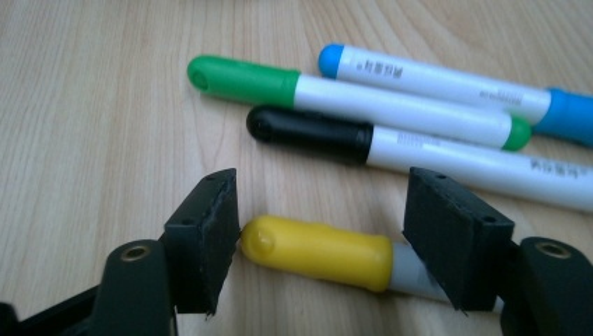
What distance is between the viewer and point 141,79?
5.49 inches

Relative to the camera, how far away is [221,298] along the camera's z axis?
0.333 ft

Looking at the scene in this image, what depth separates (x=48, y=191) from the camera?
118 mm

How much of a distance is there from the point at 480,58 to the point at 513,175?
0.068 m

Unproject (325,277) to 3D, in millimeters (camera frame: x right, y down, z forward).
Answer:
(9, 35, 98)

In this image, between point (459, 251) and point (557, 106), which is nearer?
point (459, 251)

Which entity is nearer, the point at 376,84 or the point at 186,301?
the point at 186,301

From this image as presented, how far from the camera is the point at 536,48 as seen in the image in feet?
0.469

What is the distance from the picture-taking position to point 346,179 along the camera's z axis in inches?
4.63

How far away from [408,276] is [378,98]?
64mm

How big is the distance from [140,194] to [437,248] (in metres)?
0.104

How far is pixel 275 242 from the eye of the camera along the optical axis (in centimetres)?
9.6

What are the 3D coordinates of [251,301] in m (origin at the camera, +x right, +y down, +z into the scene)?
(-0.015, 0.045, 0.101)

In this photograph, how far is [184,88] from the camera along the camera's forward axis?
137 mm

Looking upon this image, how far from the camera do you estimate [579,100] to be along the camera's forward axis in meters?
0.112

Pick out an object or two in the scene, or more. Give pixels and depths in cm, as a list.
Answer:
- black-capped marker (390, 146): 10.6 cm
- yellow cap (318, 253): 9.5 cm

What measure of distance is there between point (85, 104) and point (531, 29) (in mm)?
212

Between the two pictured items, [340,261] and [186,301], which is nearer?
[186,301]
